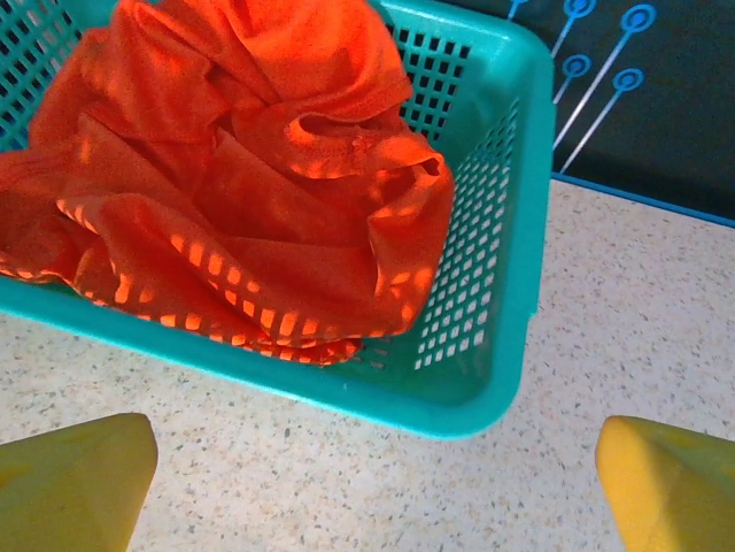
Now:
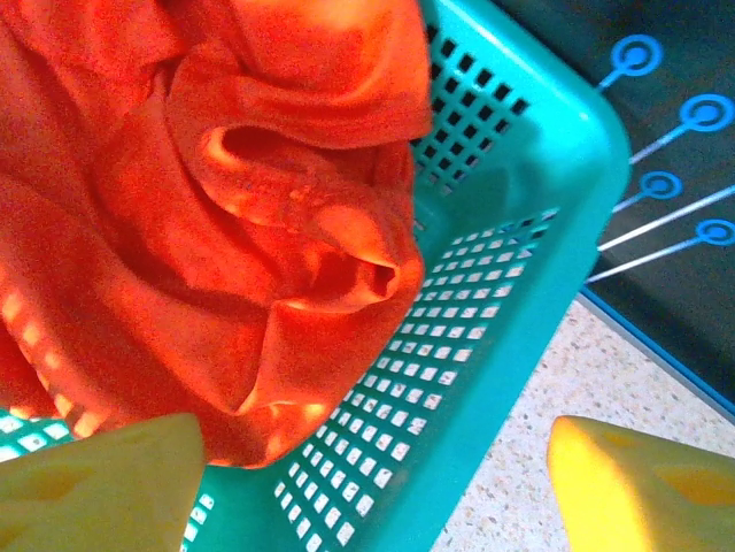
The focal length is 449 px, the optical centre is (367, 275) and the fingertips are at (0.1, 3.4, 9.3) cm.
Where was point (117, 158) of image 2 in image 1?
[215, 187]
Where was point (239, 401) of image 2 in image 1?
[372, 291]
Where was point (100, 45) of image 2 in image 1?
[175, 123]
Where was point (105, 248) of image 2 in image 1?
[238, 237]
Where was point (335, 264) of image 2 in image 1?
[393, 183]
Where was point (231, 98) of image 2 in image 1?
[282, 114]
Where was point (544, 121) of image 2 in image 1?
[484, 52]
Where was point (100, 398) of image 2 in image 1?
[290, 303]
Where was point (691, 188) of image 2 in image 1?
[596, 57]
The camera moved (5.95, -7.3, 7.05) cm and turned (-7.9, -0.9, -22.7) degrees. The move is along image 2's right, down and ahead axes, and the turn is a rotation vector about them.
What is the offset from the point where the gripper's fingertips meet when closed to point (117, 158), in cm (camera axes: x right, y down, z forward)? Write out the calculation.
In image 1: (215, 187)
Lens distortion: small
With the camera's turn undone = (215, 187) rotated by (7.9, 0.9, 22.7) degrees = (276, 69)
Parallax in x = 276 - 117 = 159 px
Pixels from centre = 276 - 367 = -91 px
Depth = (focal length · move right - pixels from centre · move ahead) / parallax = (449 · 5.95 - (-91) · 7.05) / 159 = (2671.55 - (-641.55)) / 159 = 3313.1 / 159 = 20.8 cm
Right of the camera = (x - centre x) · depth / focal length = (117 - 367) · 20.8 / 449 = -11.6 cm
Down from the camera = (y - centre y) · depth / focal length = (158 - 275) · 20.8 / 449 = -5.4 cm
From the fingertips = (right, down, depth) - fingertips = (-11.6, -5.4, 20.8) - (0.1, 3.4, 9.3) = (-11.7, -8.8, 11.5) cm
If I closed now, would that point be between the fingertips? no
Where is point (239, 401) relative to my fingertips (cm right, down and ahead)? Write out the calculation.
In image 1: (372, 291)
Lens distortion: small
With the camera's turn undone = (372, 291) rotated by (7.9, 0.9, 22.7) degrees = (384, 233)
Parallax in y = 233 - 401 = -168 px
Pixels from centre = 233 - 275 = -42 px
Depth = (focal length · move down - pixels from centre · move ahead) / parallax = (449 · (-7.3) - (-42) · 7.05) / (-168) = (-3277.7 - (-296.1)) / (-168) = -2981.6 / (-168) = 17.7 cm
Right of the camera = (x - centre x) · depth / focal length = (239 - 367) · 17.7 / 449 = -5.0 cm
Down from the camera = (y - centre y) · depth / focal length = (401 - 275) · 17.7 / 449 = 5.0 cm
From the fingertips = (right, down, depth) - fingertips = (-5.0, 5.0, 17.7) - (0.1, 3.4, 9.3) = (-5.1, 1.6, 8.4) cm
If I closed now, would that point be between the fingertips? no
